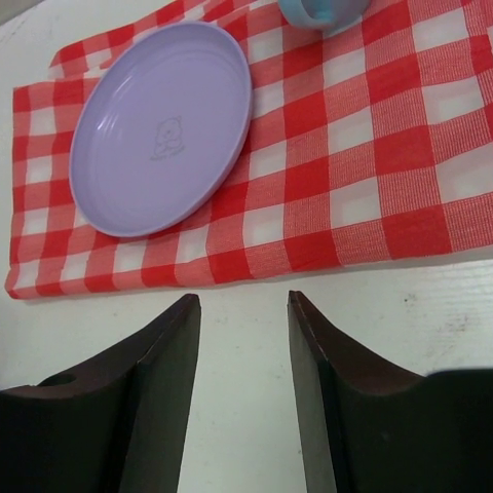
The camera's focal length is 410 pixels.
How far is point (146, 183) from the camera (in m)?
0.359
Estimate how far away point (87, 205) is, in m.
0.364
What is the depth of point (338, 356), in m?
0.086
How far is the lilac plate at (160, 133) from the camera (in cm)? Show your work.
Real size ~ 19.5 cm
Edge pixels: (96, 228), (226, 33)
Size in the image = sqrt((226 - 96)**2 + (228 - 33)**2) = 234 px
Distance from the camera = focal length * real size / size in the image = 410 * 19.5 / 234 = 34.2 cm
